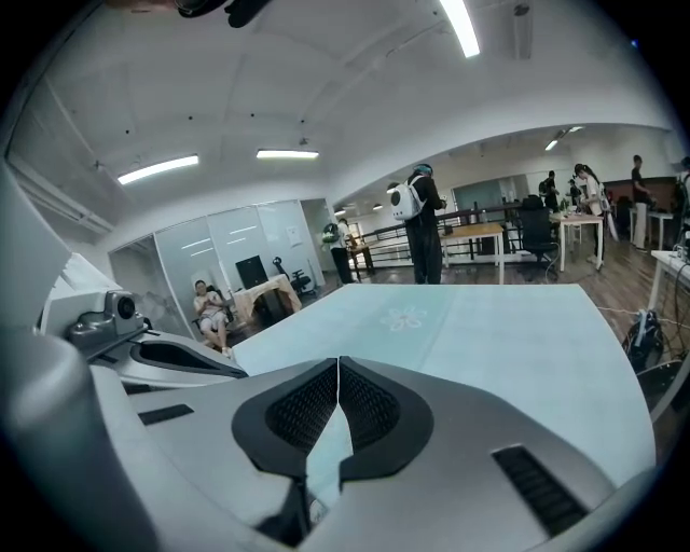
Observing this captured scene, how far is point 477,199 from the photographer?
17.399 ft

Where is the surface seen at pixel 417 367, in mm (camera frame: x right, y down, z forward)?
(170, 214, 328)

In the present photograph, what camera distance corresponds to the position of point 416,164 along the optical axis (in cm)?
267.2

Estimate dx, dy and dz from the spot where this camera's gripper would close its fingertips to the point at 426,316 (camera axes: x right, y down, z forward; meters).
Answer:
(0.282, 0.088, 0.398)

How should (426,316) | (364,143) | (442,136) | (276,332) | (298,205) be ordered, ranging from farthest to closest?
(298,205)
(364,143)
(442,136)
(276,332)
(426,316)

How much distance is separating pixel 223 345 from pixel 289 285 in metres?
1.429

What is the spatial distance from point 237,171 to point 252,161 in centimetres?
44.6

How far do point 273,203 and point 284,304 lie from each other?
2243mm

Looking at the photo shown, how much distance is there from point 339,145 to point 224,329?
14.771 ft

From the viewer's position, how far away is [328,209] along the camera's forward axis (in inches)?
165.19

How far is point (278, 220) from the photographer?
3403mm

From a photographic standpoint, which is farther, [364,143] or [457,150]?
[364,143]

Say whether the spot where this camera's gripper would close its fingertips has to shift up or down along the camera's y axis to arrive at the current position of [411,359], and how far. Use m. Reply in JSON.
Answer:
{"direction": "down", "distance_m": 0.156}

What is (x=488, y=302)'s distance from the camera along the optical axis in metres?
0.436

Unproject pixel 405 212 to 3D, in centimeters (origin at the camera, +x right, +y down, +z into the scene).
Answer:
(67.7, -67.8, 166.5)

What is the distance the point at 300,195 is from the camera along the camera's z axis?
3.684 m

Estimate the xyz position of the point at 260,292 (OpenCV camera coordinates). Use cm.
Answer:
(-127.0, 27.6, 230.1)

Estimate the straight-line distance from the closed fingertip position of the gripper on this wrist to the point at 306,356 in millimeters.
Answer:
447

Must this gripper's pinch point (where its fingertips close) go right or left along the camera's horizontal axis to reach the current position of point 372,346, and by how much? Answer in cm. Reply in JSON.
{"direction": "right", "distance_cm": 8.9}

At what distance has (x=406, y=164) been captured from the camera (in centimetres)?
270.3

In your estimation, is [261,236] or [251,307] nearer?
[251,307]

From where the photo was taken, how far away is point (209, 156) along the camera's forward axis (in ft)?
7.309

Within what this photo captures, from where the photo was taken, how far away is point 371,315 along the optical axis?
2.059 feet

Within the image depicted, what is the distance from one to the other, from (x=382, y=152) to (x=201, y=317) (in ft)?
14.662

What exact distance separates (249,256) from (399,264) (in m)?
3.335

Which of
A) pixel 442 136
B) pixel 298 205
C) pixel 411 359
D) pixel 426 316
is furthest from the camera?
pixel 298 205

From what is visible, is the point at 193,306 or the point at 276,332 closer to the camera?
the point at 276,332
